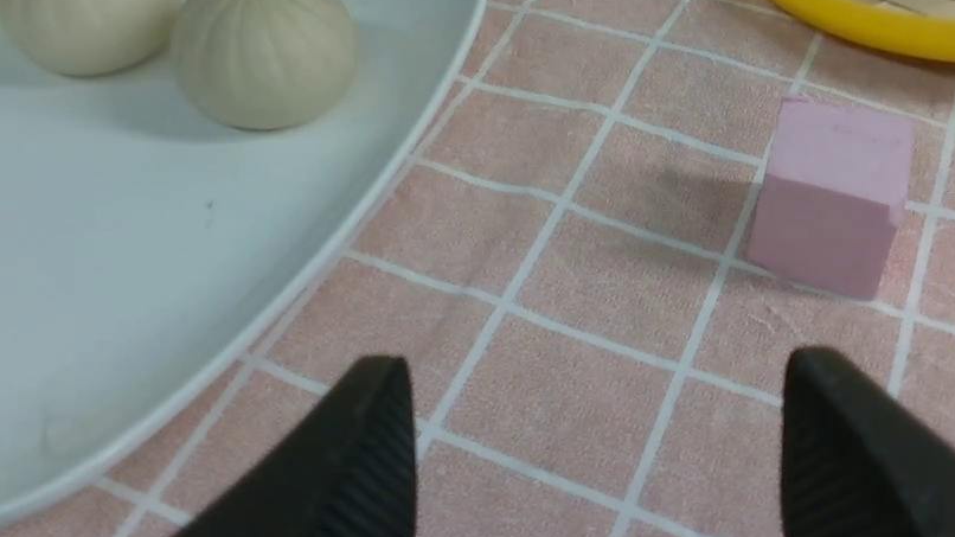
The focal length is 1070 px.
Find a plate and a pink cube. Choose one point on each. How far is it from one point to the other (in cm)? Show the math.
Plate: pixel (47, 242), depth: about 28.7 cm
Pink cube: pixel (832, 200), depth: about 26.7 cm
Offset across the image: about 20.4 cm
Depth offset = 28.7 - 26.7 = 2.0 cm
Total distance = sqrt(offset across the image^2 + depth offset^2) = sqrt(20.4^2 + 2.0^2) = 20.5 cm
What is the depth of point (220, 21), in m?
0.298
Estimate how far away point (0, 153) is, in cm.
31.1
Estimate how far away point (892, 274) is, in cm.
29.1
